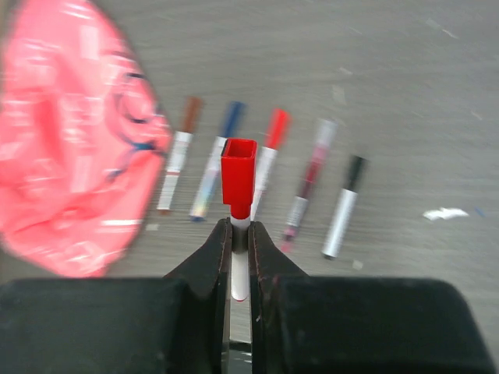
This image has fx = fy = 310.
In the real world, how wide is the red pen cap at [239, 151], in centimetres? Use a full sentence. A grasp on the red pen cap at [239, 151] requires a jaw opening of about 1.2 centimetres.
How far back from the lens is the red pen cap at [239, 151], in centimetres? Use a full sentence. From the viewpoint of this photo, the red pen cap at [239, 151] is 11.6 centimetres away.
